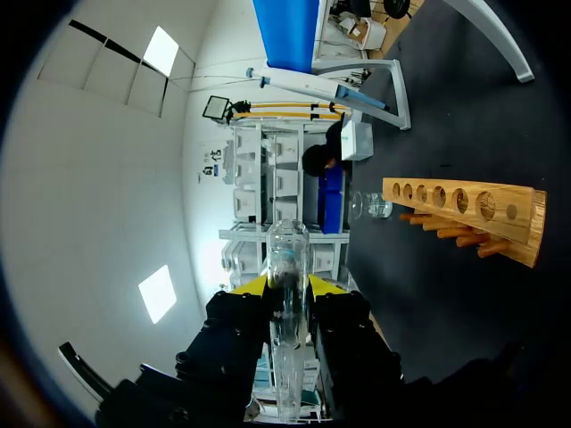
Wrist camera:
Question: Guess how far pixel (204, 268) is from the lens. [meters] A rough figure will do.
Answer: 2.63

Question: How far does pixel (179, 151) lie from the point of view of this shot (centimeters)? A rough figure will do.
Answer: 228

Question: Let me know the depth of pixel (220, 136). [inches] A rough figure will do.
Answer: 91

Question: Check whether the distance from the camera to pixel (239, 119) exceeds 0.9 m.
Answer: yes

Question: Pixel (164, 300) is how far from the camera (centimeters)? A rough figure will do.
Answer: 183

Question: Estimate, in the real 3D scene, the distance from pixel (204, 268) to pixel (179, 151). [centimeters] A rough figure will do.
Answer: 182

